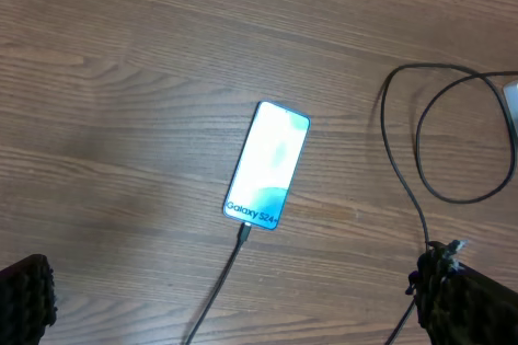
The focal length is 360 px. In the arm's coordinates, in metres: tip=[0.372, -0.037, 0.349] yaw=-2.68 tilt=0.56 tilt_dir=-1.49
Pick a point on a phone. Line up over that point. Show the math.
Phone: at (259, 191)
Going straight down, the gripper lands at: (157, 192)
Offset right in the image ≈ 0.128 m
Offset up in the image ≈ 0.002 m
Image right, in the arm's axes = (cos(yaw), sin(yaw)) = (cos(-2.68), sin(-2.68)) = (-0.895, -0.445)
Image up, in the arm's axes = (-sin(yaw), cos(yaw)) = (0.445, -0.895)
Move = offset right * image right + offset up * image up = 0.128 * (-0.895, -0.445) + 0.002 * (0.445, -0.895) = (-0.114, -0.059) m
New position = tip + move = (0.372, -0.037) + (-0.114, -0.059) = (0.258, -0.096) m
Length of the move = sqrt((-0.114)^2 + (-0.059)^2) = 0.128 m
Lined up before the move (within 0.02 m)? 0.128 >= 0.02, so no
